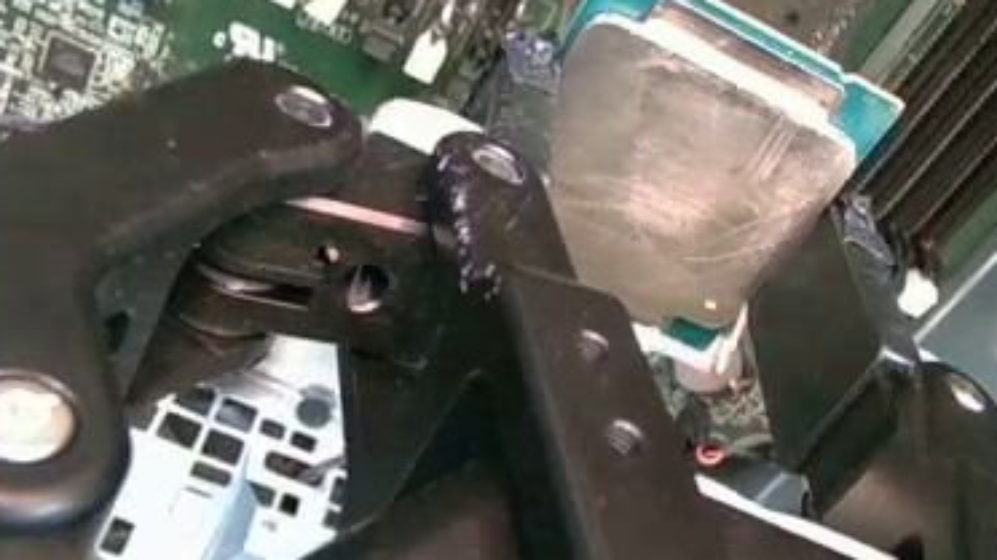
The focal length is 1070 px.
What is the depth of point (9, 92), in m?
0.26
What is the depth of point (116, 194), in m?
0.08
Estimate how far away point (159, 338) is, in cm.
9.5
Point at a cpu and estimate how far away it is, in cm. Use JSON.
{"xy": [695, 170], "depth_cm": 14.6}
